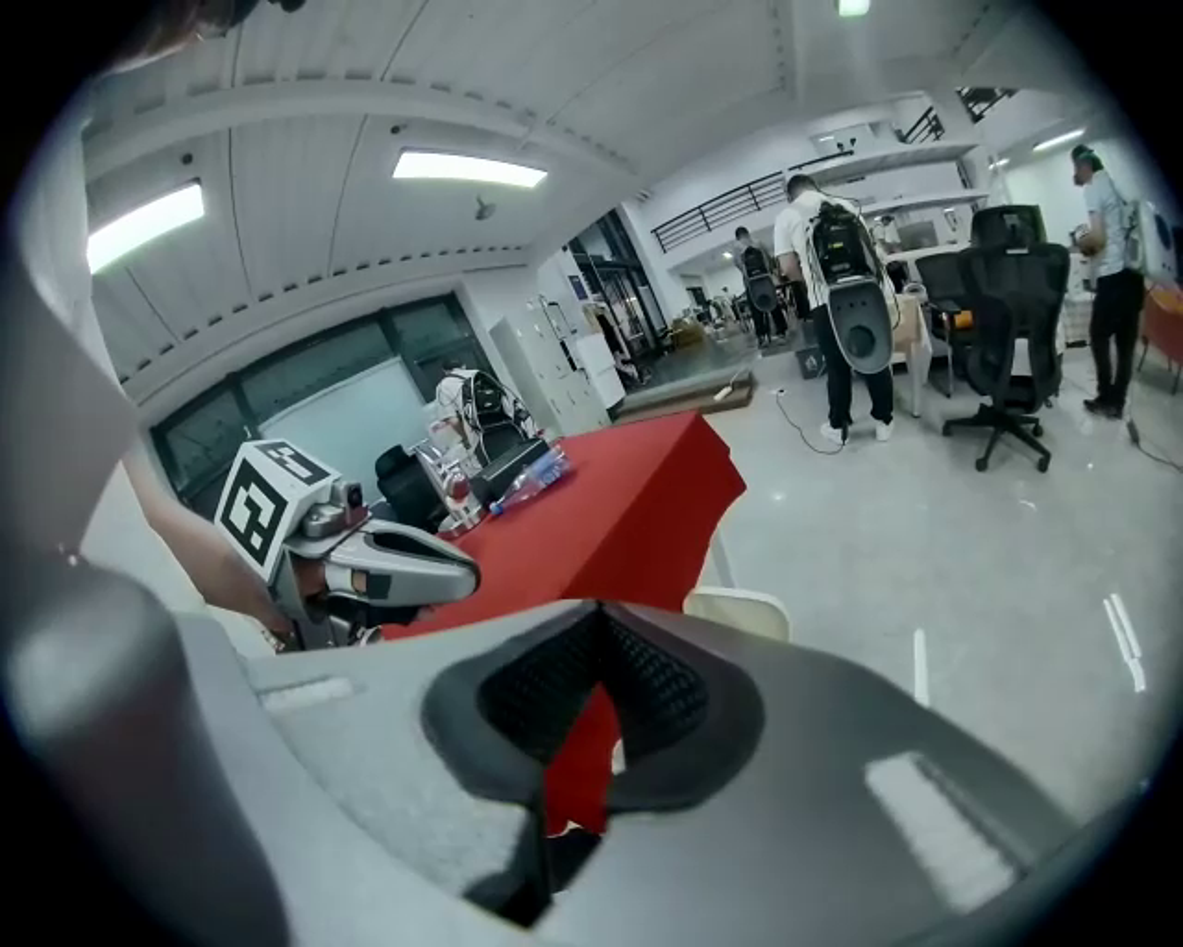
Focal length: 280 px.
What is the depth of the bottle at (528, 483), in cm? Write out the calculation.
True size ≈ 23.1 cm
Endpoints: (491, 511), (565, 456)
Size in pixels = √((565 - 491)² + (511 - 456)²) = 92 px
Depth = focal length · true size / size in pixels = 280 · 23.1 / 92 = 70.3 cm
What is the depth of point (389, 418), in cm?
253.8
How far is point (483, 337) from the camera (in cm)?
315.9
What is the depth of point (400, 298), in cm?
249.3
